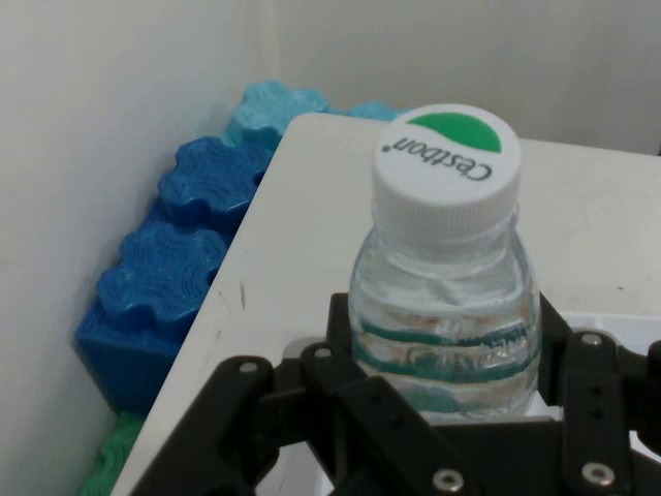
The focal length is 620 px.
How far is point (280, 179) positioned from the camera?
68.6 centimetres

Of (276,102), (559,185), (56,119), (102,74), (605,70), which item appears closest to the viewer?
(56,119)

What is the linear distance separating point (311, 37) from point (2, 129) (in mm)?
650

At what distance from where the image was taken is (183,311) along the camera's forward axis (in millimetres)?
599

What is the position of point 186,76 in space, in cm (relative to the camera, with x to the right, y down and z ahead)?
(-17.9, -21.1, 77.7)

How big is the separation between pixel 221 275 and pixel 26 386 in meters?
0.208

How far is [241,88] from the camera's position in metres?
0.954

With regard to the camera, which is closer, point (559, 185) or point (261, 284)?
point (261, 284)

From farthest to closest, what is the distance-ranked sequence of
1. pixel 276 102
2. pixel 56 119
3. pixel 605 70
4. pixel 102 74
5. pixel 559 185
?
pixel 605 70, pixel 276 102, pixel 559 185, pixel 102 74, pixel 56 119

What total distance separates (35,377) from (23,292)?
92mm

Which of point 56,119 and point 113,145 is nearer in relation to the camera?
point 56,119

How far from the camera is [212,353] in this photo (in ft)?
1.759

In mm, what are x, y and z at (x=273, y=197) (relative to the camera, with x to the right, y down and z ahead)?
(-62, -53, 666)

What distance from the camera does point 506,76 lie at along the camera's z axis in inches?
41.45

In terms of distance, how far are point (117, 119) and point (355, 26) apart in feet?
1.676

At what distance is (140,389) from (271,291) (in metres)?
0.216

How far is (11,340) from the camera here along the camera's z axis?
0.557m

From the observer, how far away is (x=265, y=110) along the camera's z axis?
83.5 centimetres

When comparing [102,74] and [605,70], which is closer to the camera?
[102,74]

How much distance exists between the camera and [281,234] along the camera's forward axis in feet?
2.067

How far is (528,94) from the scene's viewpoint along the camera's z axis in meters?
1.071

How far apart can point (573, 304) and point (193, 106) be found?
0.520 metres

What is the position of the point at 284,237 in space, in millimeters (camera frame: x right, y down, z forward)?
(-47, -10, 627)
